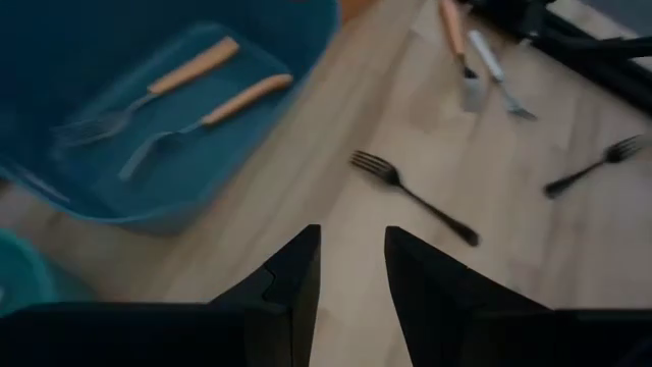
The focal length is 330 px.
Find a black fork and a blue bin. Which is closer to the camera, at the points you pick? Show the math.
Black fork: at (368, 162), depth ≈ 37.1 cm
Blue bin: at (89, 50), depth ≈ 29.0 cm
Depths: 29.0 < 37.1
Closer to the camera: blue bin
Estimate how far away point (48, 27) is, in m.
0.252
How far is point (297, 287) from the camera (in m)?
0.066
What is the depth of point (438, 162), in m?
0.398
